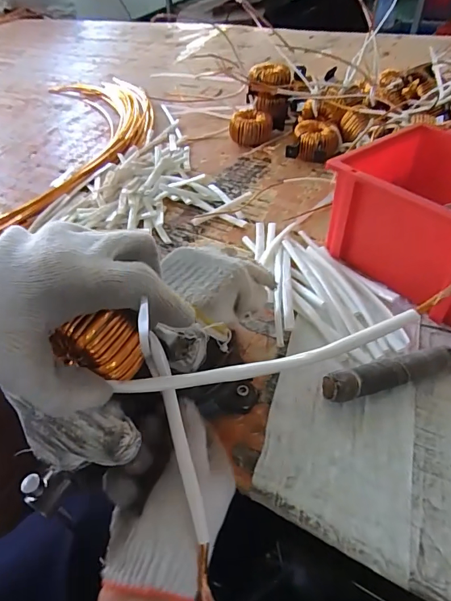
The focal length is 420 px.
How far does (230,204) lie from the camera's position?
0.638 metres

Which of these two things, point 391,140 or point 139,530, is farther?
point 391,140

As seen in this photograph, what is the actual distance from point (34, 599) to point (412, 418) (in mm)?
397

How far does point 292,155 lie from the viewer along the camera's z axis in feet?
2.400

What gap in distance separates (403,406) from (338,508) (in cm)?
11.4

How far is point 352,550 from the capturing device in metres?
0.303

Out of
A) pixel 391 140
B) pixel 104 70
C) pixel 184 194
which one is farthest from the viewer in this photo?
pixel 104 70

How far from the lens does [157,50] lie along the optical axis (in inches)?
53.03

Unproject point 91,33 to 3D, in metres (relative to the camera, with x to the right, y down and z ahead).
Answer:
(-0.495, -0.960, 1.569)

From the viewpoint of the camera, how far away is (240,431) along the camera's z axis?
374mm

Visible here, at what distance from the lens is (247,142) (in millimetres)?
781

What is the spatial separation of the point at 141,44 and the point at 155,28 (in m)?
0.130

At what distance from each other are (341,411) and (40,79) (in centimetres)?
128.7

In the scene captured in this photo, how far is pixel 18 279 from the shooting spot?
216 mm

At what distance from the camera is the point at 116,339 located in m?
0.252

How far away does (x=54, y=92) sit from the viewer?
1.105 meters

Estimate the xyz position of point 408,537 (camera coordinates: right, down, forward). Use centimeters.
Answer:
(13.3, 17.5, 30.7)

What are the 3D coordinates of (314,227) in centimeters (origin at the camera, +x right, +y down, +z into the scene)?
(12.2, -9.9, 61.4)

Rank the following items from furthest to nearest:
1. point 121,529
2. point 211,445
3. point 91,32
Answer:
point 91,32 → point 211,445 → point 121,529

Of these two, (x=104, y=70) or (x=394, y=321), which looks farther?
(x=104, y=70)

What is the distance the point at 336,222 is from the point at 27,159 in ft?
2.079

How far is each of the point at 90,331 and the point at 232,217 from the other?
15.95 inches

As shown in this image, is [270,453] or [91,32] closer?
[270,453]
